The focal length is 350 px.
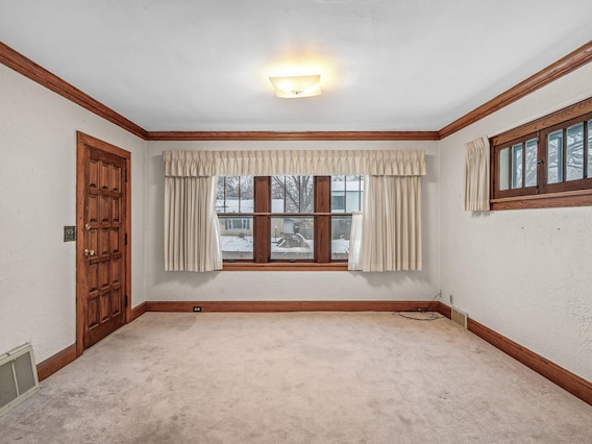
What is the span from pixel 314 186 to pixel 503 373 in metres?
3.13

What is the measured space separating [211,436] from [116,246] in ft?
9.12

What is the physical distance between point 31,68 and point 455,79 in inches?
134

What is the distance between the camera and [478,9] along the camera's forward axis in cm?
199

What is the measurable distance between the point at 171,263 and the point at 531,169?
4319 millimetres

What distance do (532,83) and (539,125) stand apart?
0.36 m

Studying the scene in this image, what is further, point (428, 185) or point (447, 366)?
point (428, 185)

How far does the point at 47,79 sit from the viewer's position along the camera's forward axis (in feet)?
9.58

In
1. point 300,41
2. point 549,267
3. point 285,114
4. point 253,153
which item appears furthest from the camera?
point 253,153

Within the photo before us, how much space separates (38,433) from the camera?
221 cm

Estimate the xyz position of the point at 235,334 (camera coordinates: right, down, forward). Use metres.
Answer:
(-0.69, 1.26, 4.01)

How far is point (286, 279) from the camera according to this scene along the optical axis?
4950mm

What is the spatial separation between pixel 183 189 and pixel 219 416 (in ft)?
10.5

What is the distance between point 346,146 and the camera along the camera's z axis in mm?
4910

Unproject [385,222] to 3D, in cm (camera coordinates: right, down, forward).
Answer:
(121, 1, 478)

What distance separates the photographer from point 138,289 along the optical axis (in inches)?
187

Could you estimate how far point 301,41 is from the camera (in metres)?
2.37

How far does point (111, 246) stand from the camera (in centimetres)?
407

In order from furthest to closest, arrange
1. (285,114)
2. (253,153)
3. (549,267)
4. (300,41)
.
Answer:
(253,153) → (285,114) → (549,267) → (300,41)

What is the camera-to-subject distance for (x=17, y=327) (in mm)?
2698

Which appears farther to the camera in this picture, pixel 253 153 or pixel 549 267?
pixel 253 153

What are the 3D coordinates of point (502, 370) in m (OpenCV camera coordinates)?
(1.77, 1.27, 2.98)

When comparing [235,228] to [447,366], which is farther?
[235,228]
